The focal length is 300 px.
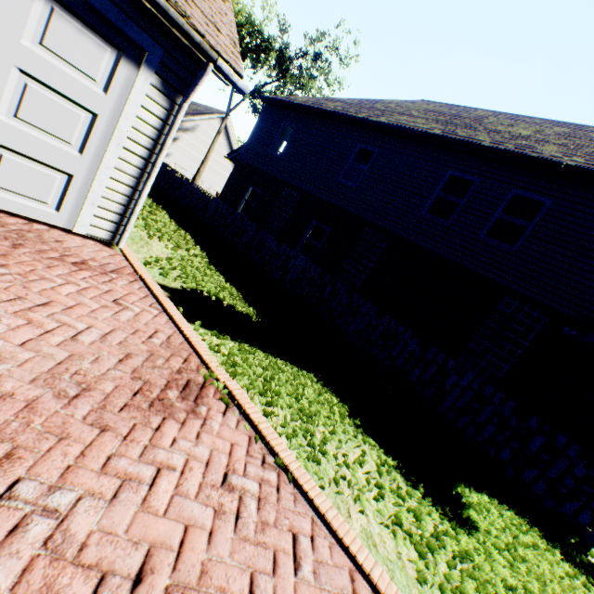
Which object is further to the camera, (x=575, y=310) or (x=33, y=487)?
(x=575, y=310)

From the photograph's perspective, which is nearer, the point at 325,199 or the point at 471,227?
the point at 471,227

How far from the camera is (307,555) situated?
2.23 metres

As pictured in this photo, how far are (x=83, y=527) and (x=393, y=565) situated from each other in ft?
8.36

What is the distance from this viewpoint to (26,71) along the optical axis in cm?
358

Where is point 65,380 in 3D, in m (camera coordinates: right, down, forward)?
(-1.87, 0.67, 2.40)

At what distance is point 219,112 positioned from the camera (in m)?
39.5

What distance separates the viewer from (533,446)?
17.3ft

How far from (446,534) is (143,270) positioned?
5.45 m

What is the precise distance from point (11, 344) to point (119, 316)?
116 centimetres

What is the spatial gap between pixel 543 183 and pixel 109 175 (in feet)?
34.8

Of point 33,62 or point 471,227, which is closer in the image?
point 33,62

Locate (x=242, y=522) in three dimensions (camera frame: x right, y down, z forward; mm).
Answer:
(-397, 1653, 2172)

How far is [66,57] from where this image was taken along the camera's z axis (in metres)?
3.72

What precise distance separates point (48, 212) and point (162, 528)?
15.4 feet

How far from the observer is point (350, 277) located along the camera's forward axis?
1134cm

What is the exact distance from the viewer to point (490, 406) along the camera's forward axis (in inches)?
225

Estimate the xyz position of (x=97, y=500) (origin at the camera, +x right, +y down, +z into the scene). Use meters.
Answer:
(-1.20, 1.23, 1.80)

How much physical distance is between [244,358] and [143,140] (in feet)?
12.3

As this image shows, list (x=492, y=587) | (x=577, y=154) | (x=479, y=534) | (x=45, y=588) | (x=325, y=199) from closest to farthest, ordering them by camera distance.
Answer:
(x=45, y=588) → (x=492, y=587) → (x=479, y=534) → (x=577, y=154) → (x=325, y=199)

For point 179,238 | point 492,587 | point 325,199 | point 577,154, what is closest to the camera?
point 492,587

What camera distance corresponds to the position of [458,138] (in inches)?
382

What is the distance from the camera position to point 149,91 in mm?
4398
